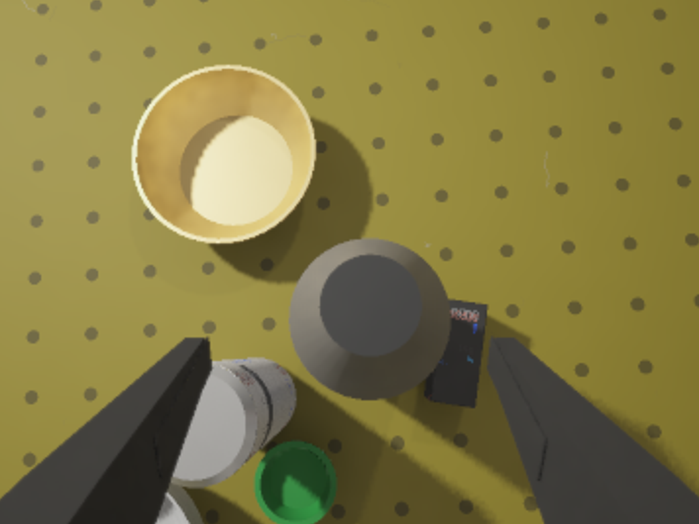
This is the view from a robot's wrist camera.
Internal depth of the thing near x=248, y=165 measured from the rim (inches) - 1.3 inches
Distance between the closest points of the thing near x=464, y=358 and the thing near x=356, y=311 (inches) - 0.4 inches
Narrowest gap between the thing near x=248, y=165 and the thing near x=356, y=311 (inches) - 2.1 inches
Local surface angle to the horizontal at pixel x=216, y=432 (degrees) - 0 deg
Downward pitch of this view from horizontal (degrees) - 80 deg
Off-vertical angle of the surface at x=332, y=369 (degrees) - 26 deg
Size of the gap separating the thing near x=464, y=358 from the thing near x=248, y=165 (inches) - 4.3 inches
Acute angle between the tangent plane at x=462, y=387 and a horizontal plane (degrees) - 0 deg
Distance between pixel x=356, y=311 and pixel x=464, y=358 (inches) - 7.2 inches
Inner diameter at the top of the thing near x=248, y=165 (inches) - 4.5 inches
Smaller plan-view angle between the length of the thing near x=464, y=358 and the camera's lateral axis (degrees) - 81 deg
